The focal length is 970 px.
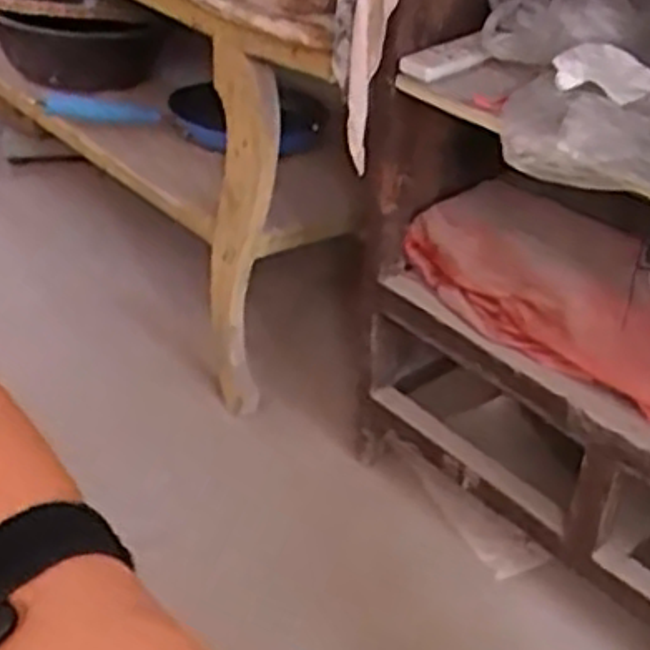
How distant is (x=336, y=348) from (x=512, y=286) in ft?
1.458

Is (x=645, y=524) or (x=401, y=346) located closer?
(x=645, y=524)

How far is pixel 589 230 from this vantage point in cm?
93.5

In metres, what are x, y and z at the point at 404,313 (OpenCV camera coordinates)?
(0.083, -0.012, 1.002)

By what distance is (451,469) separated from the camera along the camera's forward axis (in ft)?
3.332

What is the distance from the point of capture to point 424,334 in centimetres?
98.2

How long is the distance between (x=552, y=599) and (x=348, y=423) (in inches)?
12.79

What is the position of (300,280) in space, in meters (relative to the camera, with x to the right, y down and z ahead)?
(-0.038, -0.070, 1.515)

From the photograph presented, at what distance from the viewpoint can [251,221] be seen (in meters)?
1.087

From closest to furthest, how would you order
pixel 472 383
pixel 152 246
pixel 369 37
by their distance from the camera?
pixel 369 37 → pixel 472 383 → pixel 152 246

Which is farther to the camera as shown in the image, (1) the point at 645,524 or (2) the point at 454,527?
(2) the point at 454,527

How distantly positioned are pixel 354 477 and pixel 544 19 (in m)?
0.562

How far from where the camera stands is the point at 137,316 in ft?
5.167

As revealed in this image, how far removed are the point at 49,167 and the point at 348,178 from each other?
2.538ft

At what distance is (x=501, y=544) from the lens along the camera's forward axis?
3.516 ft

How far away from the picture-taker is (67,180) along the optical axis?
5.922 ft

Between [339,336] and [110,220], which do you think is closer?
[339,336]

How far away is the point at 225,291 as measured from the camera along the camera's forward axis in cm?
116.1

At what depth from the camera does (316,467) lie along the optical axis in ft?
3.917

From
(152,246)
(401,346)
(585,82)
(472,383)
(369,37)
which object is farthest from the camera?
(152,246)

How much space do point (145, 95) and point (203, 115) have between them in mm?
133

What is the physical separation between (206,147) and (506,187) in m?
0.501

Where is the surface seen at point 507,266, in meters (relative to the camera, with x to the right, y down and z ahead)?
(0.176, -0.056, 0.925)
